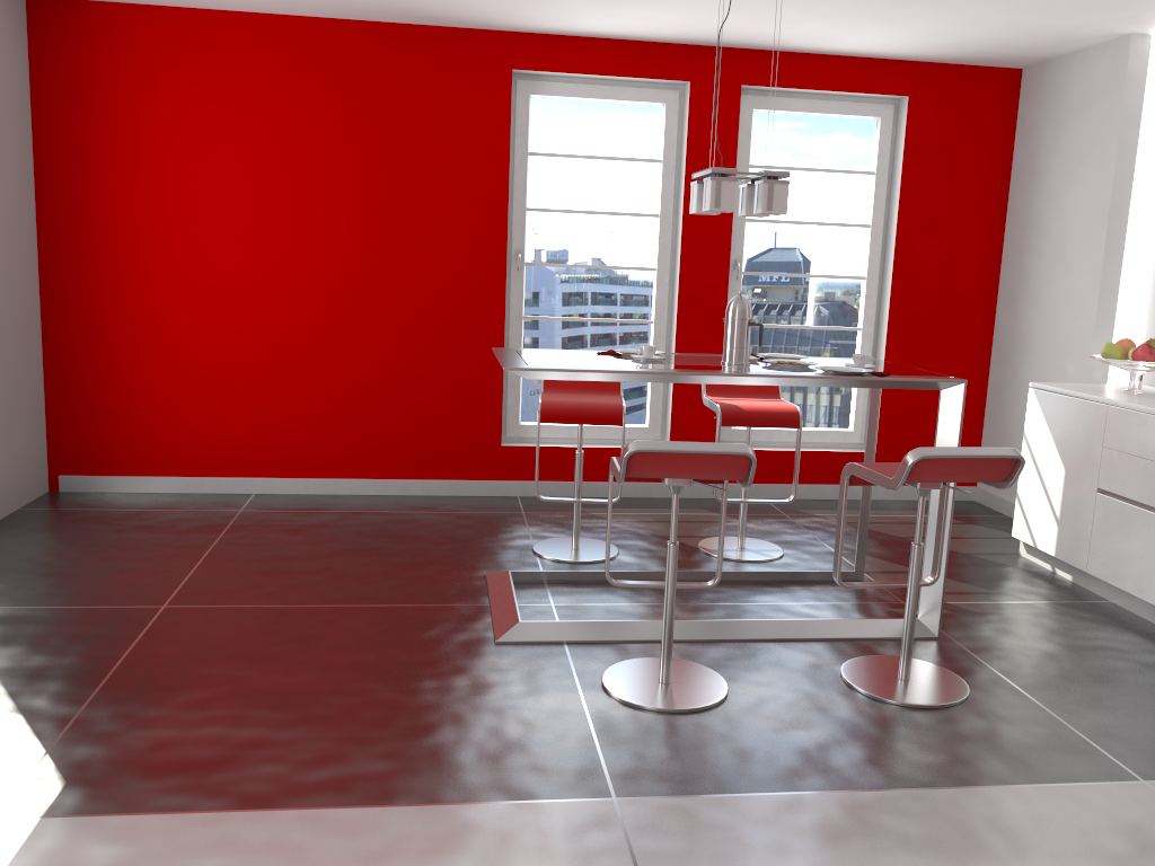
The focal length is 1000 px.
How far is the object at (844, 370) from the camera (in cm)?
374.1
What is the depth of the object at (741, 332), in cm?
390.8
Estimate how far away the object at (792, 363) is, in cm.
394.5
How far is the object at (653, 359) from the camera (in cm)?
393.9
